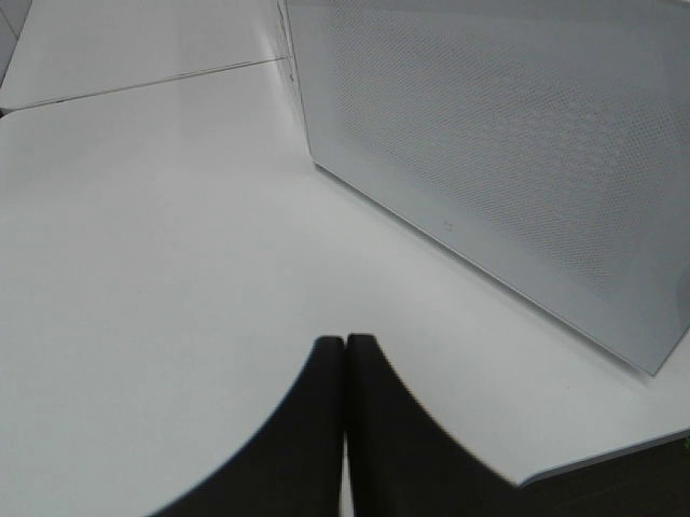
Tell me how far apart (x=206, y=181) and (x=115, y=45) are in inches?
14.72

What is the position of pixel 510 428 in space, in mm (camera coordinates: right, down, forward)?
(111, 129, 357)

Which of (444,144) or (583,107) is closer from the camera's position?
(583,107)

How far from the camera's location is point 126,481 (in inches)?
13.99

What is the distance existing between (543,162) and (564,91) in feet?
0.161

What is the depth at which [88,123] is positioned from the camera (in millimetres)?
657

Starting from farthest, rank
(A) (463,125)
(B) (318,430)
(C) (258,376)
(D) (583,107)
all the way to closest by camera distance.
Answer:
(C) (258,376) > (A) (463,125) > (D) (583,107) > (B) (318,430)

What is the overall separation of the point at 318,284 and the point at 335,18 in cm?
21.1

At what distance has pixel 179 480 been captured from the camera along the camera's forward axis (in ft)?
1.156

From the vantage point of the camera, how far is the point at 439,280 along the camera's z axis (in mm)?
444

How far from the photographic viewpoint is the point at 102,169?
1.943ft

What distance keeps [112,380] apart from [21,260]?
0.184 m

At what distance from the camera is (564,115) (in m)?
0.288

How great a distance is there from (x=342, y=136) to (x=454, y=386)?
0.772 feet

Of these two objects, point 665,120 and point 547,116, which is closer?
point 665,120

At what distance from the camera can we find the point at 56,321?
0.453 metres

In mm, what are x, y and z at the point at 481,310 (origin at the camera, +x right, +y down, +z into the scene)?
(109, 60, 420)

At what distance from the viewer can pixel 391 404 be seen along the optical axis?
0.284 feet

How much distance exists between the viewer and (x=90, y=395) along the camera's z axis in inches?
15.80

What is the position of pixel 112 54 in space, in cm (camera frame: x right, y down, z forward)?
(-33.3, -26.1, 77.5)

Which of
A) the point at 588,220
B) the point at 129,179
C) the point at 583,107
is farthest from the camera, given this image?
the point at 129,179

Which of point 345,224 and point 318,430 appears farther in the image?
point 345,224

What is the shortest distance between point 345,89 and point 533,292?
8.58 inches
